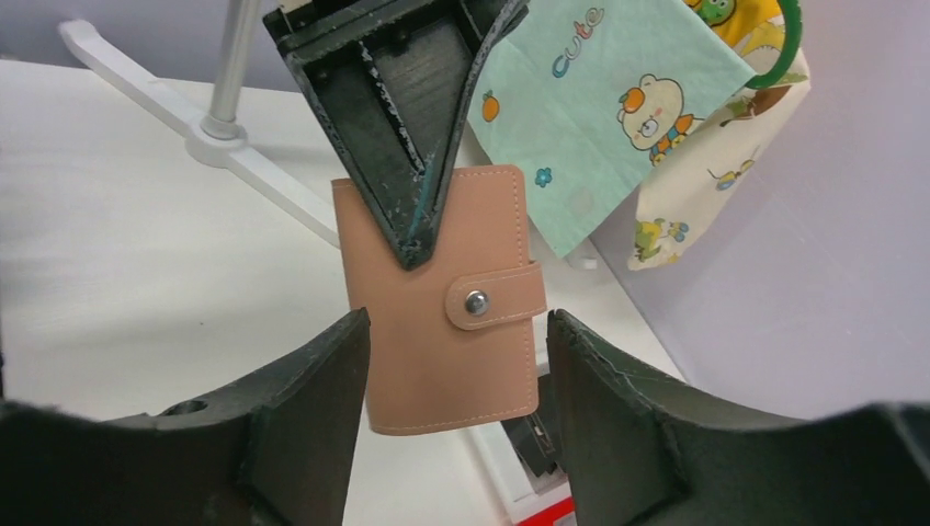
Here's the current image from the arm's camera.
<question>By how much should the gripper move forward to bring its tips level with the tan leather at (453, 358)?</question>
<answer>0.4 inches more.</answer>
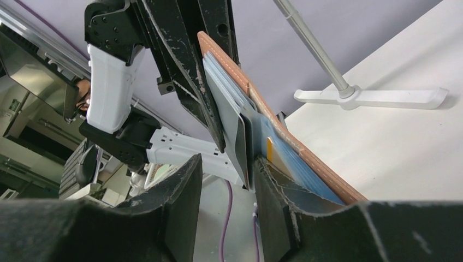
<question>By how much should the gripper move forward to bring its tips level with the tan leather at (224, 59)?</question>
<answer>1.4 inches more.</answer>
